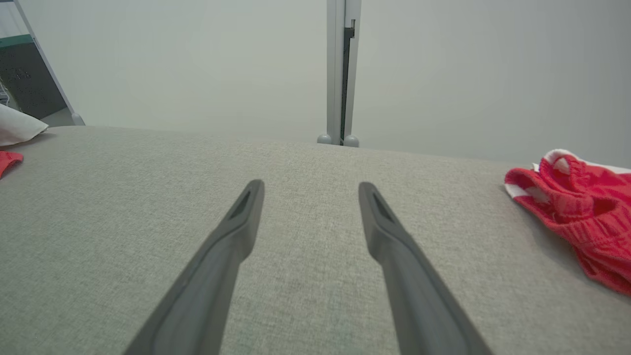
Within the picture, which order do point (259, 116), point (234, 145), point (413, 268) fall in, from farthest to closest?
point (259, 116) → point (234, 145) → point (413, 268)

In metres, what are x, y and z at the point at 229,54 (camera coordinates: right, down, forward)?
(-0.201, -0.292, 0.578)

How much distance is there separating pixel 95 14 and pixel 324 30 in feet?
2.082

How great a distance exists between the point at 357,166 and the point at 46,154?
17.33 inches

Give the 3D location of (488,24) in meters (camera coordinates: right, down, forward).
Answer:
(0.317, -0.271, 0.419)

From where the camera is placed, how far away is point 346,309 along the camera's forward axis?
0.140m

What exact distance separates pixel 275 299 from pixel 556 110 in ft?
2.068

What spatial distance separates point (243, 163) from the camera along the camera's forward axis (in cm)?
28.4

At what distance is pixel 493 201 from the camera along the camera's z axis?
0.219 meters

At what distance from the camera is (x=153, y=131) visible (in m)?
0.408

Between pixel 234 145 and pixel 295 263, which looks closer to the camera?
pixel 295 263

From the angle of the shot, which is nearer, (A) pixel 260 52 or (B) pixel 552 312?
(B) pixel 552 312

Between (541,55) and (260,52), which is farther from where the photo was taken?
(260,52)

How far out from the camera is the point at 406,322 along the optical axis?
6.0 centimetres

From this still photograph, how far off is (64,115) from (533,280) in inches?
87.25

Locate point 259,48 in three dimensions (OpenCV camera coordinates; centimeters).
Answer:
(-12.3, -29.2, 55.1)

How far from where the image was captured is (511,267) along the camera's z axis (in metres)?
0.160

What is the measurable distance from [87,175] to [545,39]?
73.0cm

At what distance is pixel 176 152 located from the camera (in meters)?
0.319

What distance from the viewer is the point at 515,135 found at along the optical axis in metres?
0.506

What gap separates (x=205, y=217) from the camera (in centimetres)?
20.4

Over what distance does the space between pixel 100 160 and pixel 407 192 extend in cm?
37.3

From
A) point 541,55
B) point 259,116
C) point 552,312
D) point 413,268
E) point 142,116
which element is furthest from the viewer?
point 142,116
